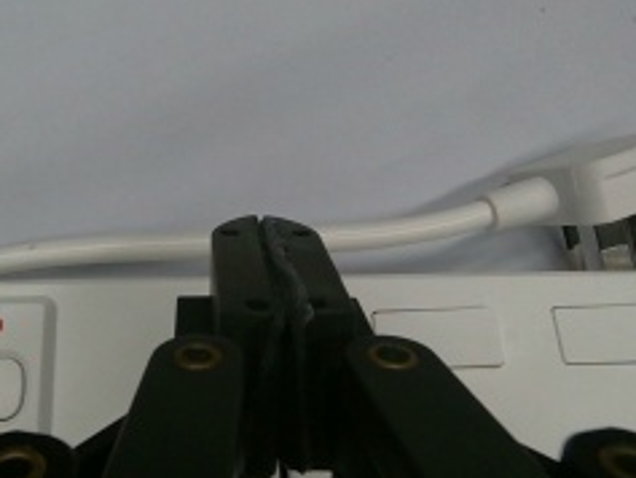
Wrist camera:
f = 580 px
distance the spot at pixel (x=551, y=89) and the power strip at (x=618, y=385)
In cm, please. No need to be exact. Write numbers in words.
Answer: ten centimetres
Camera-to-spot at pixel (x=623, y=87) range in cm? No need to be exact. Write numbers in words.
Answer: twenty-one centimetres
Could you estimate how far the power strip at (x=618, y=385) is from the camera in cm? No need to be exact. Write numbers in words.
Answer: fifteen centimetres
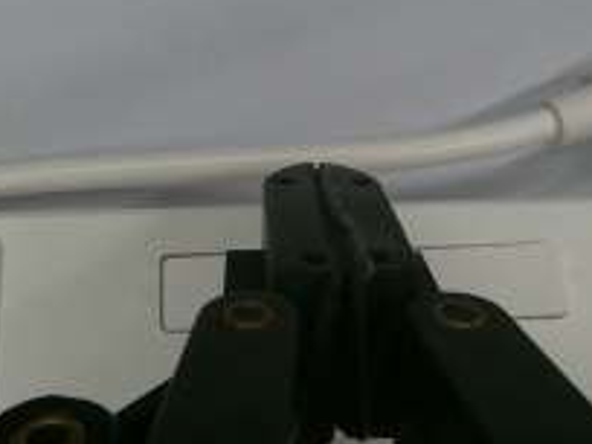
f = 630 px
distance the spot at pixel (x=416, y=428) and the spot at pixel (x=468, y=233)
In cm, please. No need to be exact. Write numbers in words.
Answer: five centimetres
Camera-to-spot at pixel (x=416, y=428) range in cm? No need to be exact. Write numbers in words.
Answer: seven centimetres
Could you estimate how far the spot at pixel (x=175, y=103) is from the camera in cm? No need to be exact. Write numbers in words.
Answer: fifteen centimetres
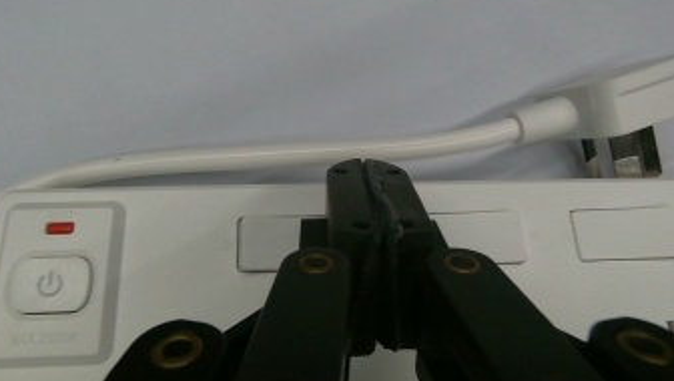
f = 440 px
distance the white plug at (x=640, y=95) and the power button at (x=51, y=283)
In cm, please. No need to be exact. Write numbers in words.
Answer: sixteen centimetres
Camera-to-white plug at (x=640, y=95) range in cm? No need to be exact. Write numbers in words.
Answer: twelve centimetres
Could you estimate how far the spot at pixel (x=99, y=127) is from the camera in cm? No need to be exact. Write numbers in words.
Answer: fourteen centimetres
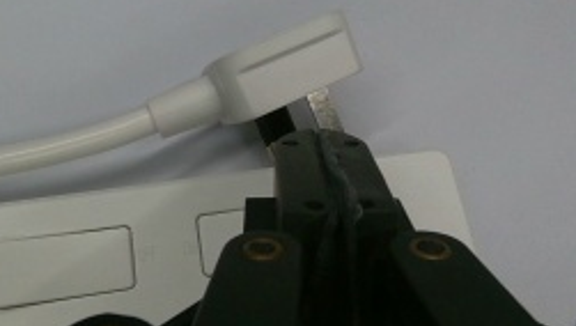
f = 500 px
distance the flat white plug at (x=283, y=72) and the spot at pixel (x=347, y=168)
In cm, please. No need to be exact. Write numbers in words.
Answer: four centimetres
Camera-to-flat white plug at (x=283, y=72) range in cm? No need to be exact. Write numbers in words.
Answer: twelve centimetres
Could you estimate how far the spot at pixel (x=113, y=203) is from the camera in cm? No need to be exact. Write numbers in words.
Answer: eleven centimetres
